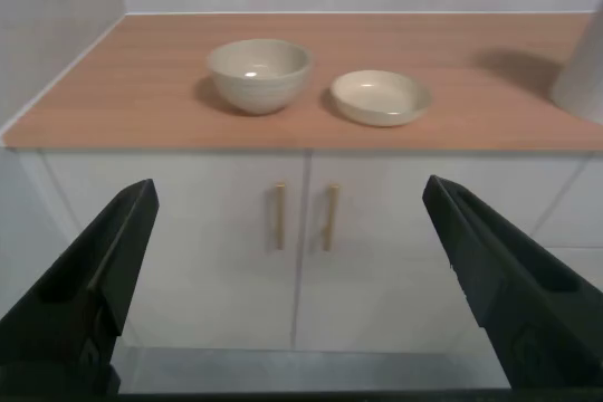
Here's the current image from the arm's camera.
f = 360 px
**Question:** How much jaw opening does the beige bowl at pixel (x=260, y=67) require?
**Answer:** About 12 cm across.

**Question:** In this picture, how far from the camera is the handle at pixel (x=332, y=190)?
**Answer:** Approximately 55 cm.

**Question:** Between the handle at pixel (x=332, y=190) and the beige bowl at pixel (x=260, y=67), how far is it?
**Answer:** 22 cm

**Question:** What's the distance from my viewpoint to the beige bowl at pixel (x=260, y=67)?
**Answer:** It's 56 cm away.

